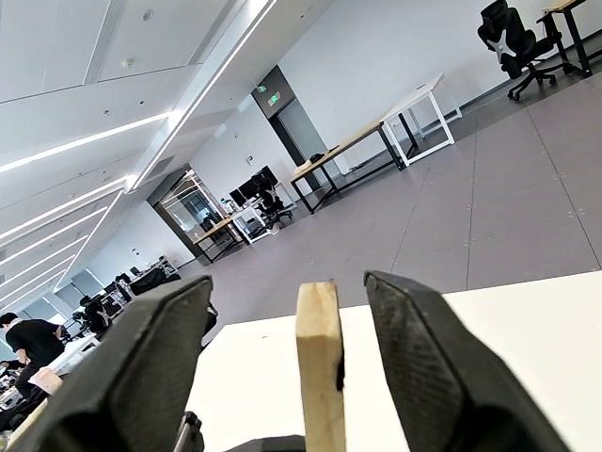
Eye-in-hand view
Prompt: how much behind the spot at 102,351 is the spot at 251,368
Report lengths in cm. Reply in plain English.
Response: With the spot at 102,351 set to zero depth, the spot at 251,368 sits at 57.7 centimetres.

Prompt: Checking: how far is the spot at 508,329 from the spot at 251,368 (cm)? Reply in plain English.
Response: The direct distance between the spot at 508,329 and the spot at 251,368 works out to 48.9 centimetres.

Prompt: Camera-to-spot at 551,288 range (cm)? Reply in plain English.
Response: The estimated depth of the spot at 551,288 from the camera is 35.4 centimetres.

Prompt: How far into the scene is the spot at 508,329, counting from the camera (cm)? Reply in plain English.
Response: The spot at 508,329 sits 34.8 centimetres from the camera.

